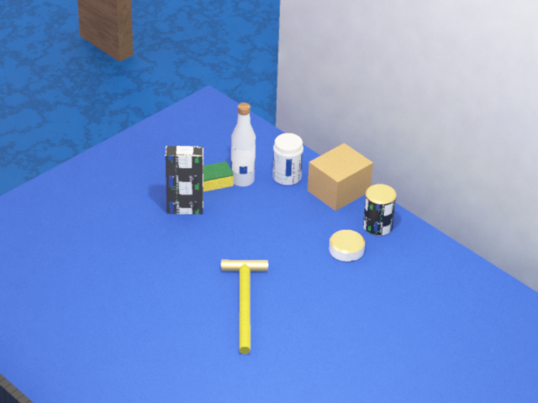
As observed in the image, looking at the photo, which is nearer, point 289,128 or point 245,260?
point 245,260

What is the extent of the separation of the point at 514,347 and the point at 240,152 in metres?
0.85

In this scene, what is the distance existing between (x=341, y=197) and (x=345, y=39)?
1.842 feet

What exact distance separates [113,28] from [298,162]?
6.592ft

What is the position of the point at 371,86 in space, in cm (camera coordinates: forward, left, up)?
(408.0, -28.3, 31.5)

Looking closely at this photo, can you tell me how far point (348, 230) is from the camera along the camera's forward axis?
3.62m

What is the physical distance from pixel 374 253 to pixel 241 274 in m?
0.34

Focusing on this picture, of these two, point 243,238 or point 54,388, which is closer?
point 54,388

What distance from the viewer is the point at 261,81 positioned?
18.319 ft

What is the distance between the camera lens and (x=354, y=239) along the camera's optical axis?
3598mm

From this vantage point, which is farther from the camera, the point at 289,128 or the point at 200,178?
the point at 289,128

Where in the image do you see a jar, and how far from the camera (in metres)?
(287,159), 3.745 metres

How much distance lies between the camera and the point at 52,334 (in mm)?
3374

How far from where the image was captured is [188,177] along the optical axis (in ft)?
11.92

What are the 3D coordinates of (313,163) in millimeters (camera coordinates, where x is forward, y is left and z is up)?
(3727, -111, 96)

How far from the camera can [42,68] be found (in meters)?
5.62

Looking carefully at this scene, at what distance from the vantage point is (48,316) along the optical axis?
341.9 cm

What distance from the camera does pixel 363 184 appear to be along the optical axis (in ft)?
12.32
